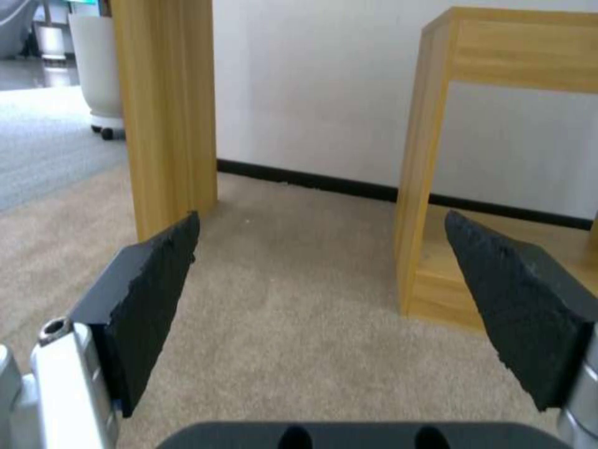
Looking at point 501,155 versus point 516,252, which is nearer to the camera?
point 516,252

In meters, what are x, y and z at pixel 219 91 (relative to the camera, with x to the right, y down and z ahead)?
(-0.338, -0.427, 1.291)

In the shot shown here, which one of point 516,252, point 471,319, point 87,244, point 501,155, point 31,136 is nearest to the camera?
point 516,252

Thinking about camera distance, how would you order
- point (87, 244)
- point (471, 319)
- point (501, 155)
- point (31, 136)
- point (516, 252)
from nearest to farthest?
point (516, 252)
point (471, 319)
point (87, 244)
point (501, 155)
point (31, 136)

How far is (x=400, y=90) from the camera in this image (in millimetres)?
1129

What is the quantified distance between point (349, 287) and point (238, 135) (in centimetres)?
79.9

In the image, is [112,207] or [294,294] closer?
[294,294]

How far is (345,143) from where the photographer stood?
122.1 centimetres

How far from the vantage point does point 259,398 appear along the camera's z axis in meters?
0.50

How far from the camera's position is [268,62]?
3.987 feet

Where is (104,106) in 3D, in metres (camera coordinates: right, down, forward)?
(-1.074, -0.491, 1.664)

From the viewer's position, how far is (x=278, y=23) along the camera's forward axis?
3.834ft

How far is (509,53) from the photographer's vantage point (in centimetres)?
50.9

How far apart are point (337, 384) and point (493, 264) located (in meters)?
0.48

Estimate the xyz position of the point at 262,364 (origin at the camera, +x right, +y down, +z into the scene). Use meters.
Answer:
(-0.066, 0.192, 0.553)

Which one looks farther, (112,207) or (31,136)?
(31,136)

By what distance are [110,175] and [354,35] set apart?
107.8 cm

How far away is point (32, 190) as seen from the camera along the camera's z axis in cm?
109.7

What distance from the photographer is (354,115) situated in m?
1.19

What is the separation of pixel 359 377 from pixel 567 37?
54.8 centimetres

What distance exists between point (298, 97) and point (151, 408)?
987 millimetres

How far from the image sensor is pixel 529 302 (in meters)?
0.08

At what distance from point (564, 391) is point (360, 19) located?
119.7 cm
